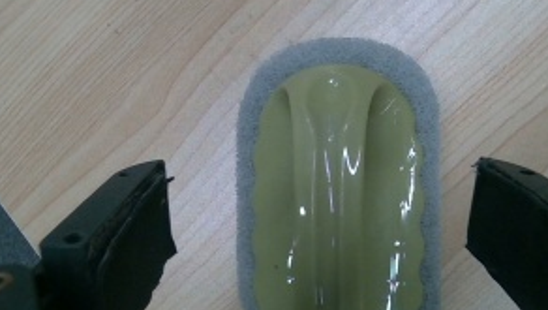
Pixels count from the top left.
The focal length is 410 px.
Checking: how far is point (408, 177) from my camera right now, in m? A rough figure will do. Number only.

0.15

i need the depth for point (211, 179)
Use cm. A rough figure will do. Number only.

19

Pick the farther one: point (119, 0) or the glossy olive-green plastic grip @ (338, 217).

point (119, 0)

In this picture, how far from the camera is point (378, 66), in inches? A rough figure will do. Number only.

7

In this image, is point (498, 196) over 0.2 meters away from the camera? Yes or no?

no

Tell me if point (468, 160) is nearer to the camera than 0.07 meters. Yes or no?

no

